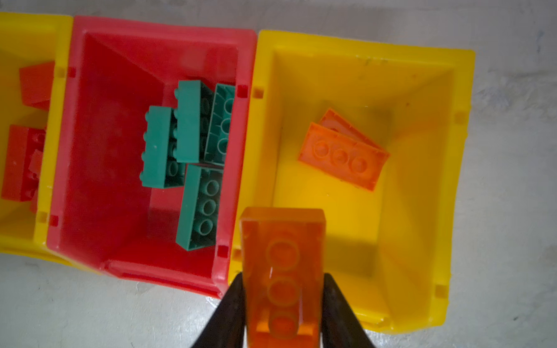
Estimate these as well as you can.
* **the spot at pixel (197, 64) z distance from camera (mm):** 155
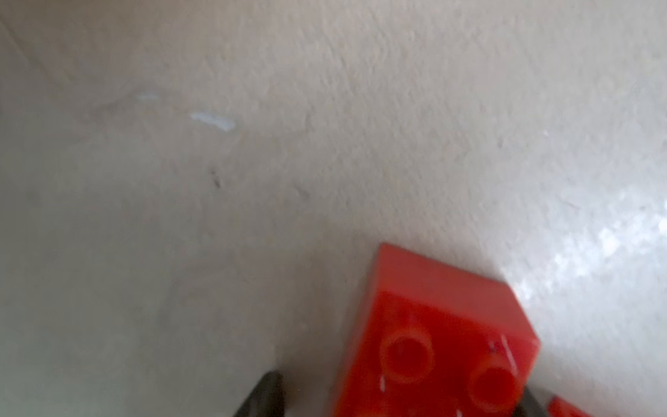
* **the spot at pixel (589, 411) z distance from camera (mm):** 97
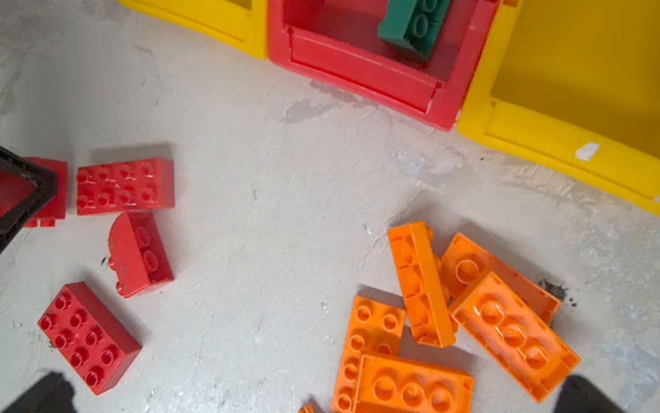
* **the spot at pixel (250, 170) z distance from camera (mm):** 332
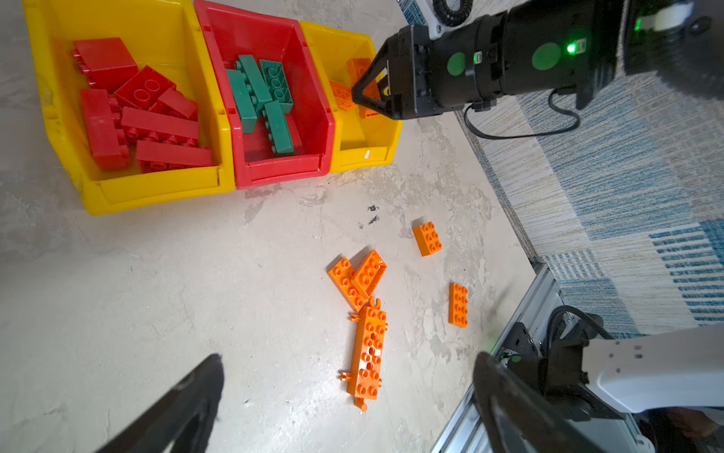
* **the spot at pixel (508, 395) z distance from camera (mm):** 79
